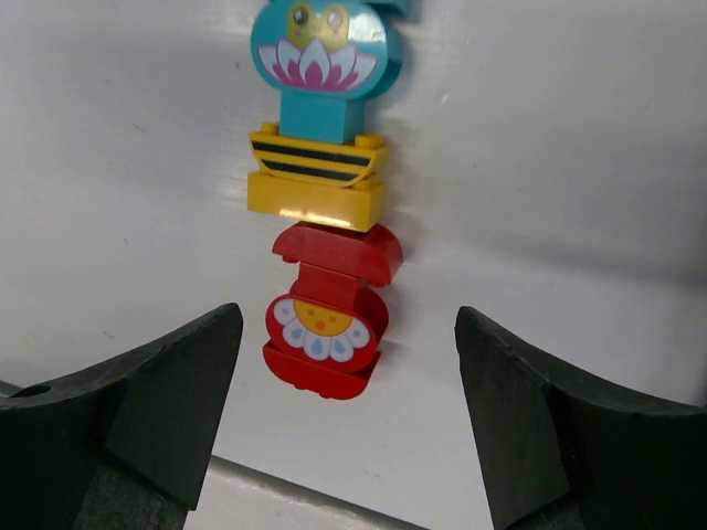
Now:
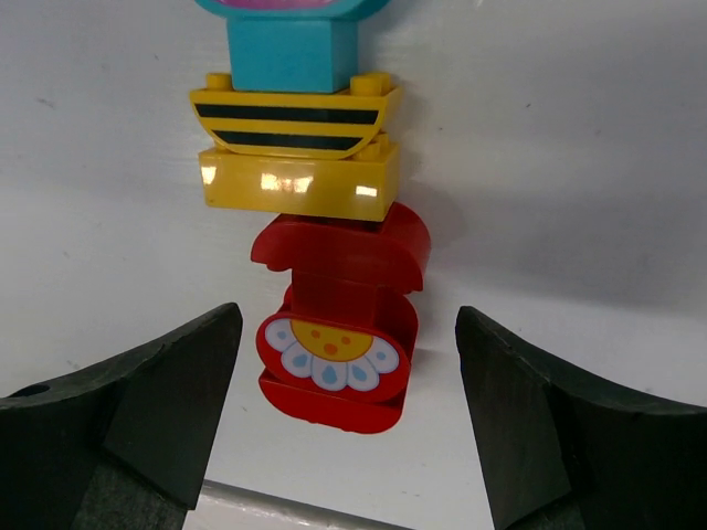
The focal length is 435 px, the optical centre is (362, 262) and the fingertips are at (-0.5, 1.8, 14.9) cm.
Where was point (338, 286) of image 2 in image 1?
[331, 276]
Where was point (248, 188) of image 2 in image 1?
[278, 200]
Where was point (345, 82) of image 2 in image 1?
[351, 138]
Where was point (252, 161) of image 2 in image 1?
[284, 183]
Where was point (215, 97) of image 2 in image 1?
[266, 138]
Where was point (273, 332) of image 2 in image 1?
[279, 309]
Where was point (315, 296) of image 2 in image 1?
[314, 283]
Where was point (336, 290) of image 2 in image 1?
[329, 280]
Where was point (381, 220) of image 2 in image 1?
[365, 231]
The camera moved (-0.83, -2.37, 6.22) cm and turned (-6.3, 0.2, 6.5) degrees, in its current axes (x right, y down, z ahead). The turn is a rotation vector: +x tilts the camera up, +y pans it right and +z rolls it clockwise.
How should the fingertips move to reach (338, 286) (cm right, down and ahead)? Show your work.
Same point in image 1: (331, 276)
Lens distortion: small
With the camera's turn undone = (331, 276) rotated by (6.3, -0.2, -6.5) degrees = (328, 232)
Disparity in y = 232 - 286 = -54 px
Pixels from centre = 232 - 262 = -30 px
Depth = (focal length * move down - pixels from centre * move ahead) / disparity = (435 * (-2.37) - (-30) * 6.22) / (-54) = (-1030.95 - (-186.6)) / (-54) = -844.35 / (-54) = 15.6 cm
Right of the camera = (x - centre x) * depth / focal length = (338 - 362) * 15.6 / 435 = -0.9 cm
Down from the camera = (y - centre y) * depth / focal length = (286 - 262) * 15.6 / 435 = 0.9 cm
Offset = (right, down, depth) - fingertips = (-0.9, 0.9, 15.6) - (-0.5, 1.8, 14.9) = (-0.4, -0.9, 0.7) cm
Between the fingers? maybe
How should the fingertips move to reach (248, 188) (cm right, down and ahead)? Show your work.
Same point in image 1: (278, 200)
Lens distortion: small
With the camera's turn undone = (278, 200) rotated by (6.3, -0.2, -6.5) degrees = (265, 161)
Disparity in y = 161 - 188 = -27 px
Pixels from centre = 161 - 262 = -101 px
Depth = (focal length * move down - pixels from centre * move ahead) / disparity = (435 * (-2.37) - (-101) * 6.22) / (-27) = (-1030.95 - (-628.22)) / (-27) = -402.73 / (-27) = 14.9 cm
Right of the camera = (x - centre x) * depth / focal length = (248 - 362) * 14.9 / 435 = -3.9 cm
Down from the camera = (y - centre y) * depth / focal length = (188 - 262) * 14.9 / 435 = -2.5 cm
Offset = (right, down, depth) - fingertips = (-3.9, -2.5, 14.9) - (-0.5, 1.8, 14.9) = (-3.4, -4.3, 0.0) cm
Between the fingers? no
